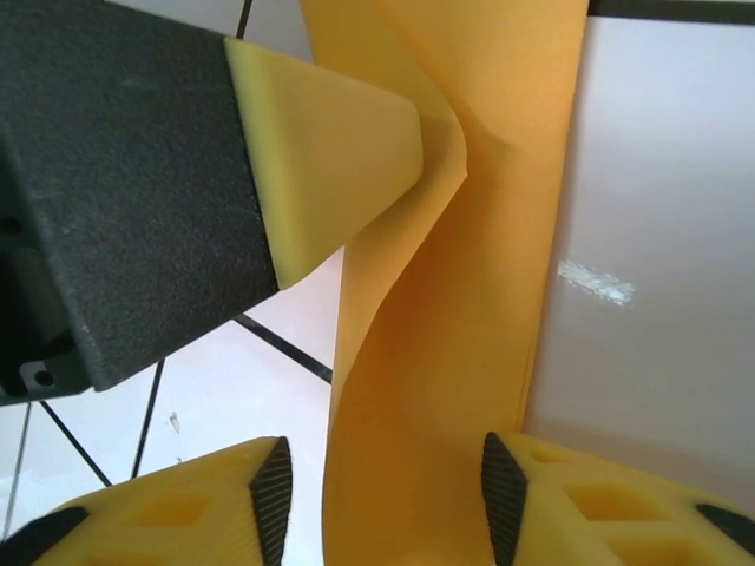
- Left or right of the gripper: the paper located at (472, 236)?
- right
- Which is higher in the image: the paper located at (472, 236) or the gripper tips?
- the paper located at (472, 236)
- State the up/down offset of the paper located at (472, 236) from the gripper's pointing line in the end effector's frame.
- 0.036 m up
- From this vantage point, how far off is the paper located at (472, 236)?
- around 0.105 m
